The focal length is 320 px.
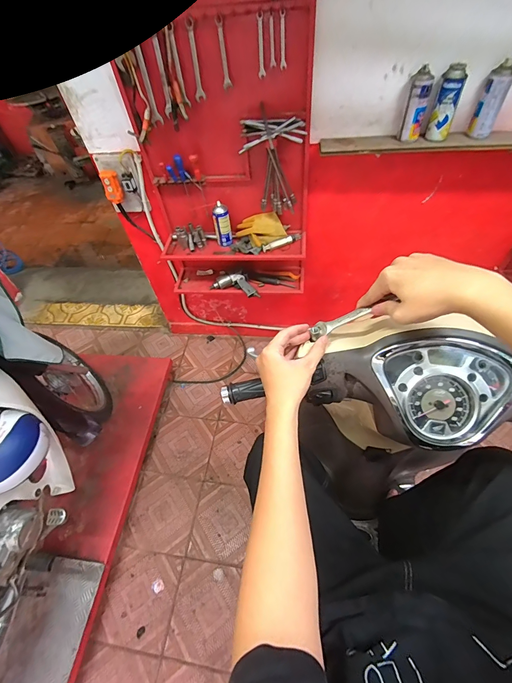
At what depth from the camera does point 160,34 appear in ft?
2.85

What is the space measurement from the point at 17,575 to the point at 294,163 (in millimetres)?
1626

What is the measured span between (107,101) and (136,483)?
143.7 centimetres

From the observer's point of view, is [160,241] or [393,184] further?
[160,241]

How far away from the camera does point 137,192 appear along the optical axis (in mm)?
1245

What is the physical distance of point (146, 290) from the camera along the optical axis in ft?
7.07

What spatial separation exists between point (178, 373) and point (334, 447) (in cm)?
111.7

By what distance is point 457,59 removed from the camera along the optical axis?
0.87 meters

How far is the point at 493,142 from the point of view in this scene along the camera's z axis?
100.9 centimetres

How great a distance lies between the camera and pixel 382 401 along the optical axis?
46.7cm

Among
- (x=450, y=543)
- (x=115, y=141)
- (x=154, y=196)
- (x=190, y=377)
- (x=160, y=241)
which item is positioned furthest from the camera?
(x=190, y=377)

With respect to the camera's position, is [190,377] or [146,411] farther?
[190,377]

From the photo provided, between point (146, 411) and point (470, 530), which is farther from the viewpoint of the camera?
point (146, 411)

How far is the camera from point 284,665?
26.9cm

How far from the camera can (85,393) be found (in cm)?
148.5

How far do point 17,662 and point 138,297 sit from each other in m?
1.73

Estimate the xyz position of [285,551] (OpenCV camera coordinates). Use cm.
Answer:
(3.0, 21.9, 33.8)

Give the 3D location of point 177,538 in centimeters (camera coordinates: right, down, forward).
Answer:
(-32.8, 82.4, 135.7)

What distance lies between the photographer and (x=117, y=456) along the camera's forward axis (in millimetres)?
1451

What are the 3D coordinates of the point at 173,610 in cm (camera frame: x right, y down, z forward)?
(-31.1, 101.5, 122.3)

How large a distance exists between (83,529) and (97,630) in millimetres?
344

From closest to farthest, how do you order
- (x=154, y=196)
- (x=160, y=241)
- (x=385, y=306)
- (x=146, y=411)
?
(x=385, y=306), (x=154, y=196), (x=160, y=241), (x=146, y=411)

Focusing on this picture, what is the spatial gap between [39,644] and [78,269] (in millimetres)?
2004
